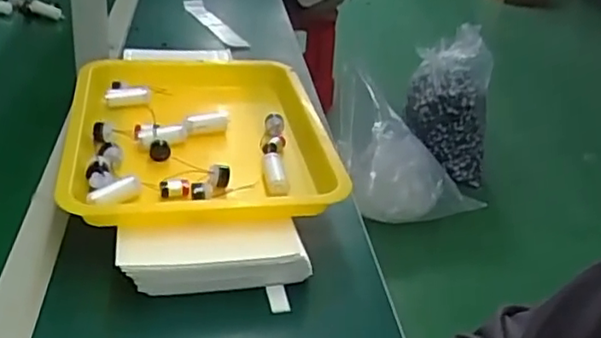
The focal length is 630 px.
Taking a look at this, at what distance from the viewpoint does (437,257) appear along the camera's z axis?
2.029 meters

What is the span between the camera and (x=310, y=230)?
0.622 meters

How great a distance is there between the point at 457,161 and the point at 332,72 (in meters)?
0.645

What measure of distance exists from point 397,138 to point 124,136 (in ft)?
4.871

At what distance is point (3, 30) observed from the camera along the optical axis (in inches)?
47.67

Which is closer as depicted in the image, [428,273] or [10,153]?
[10,153]

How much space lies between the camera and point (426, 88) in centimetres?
222.9

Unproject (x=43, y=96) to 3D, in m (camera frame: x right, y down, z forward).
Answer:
(-0.558, -0.157, 1.367)

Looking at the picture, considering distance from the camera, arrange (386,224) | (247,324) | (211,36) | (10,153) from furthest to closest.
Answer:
(386,224), (10,153), (211,36), (247,324)

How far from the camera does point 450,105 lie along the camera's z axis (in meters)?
2.160

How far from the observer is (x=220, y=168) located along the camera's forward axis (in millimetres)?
599

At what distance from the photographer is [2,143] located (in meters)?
1.442

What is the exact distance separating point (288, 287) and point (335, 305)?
1.85 inches

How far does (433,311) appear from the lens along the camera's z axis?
6.597 feet

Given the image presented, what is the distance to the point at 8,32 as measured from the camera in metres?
1.217

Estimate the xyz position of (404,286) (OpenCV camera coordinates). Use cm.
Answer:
(32.3, 36.6, 196.0)

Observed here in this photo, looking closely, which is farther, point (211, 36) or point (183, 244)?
point (211, 36)

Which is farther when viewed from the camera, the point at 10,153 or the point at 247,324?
the point at 10,153

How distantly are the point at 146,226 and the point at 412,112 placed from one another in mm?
1827

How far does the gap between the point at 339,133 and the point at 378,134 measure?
0.616 feet

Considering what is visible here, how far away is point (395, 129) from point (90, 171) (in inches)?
61.94

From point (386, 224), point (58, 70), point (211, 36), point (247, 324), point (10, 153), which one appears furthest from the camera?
point (386, 224)

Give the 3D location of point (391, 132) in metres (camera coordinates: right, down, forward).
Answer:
(0.297, -0.119, 2.055)
